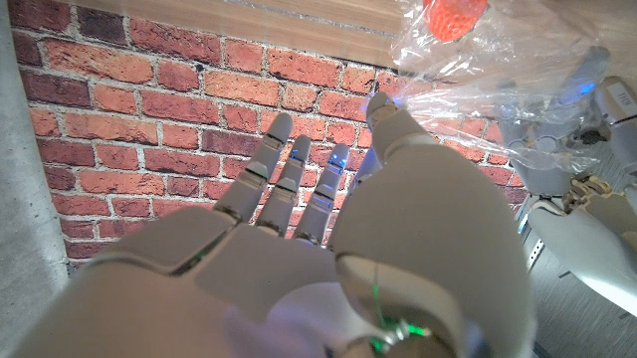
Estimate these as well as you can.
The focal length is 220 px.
[request] How far away does the surface at x=178, y=49 sit from the point where this was shot?
a) 10.6 cm b) 51.5 cm c) 17.9 cm d) 30.4 cm
[reply] b
[request] In three-dimensional space, how far apart are the surface at x=546, y=326 and the surface at x=312, y=66?
a) 140.8 cm b) 218.2 cm
[reply] b
[request] Distance of the surface at x=230, y=17 from camera < 79 cm?
a) Yes b) No
[reply] a
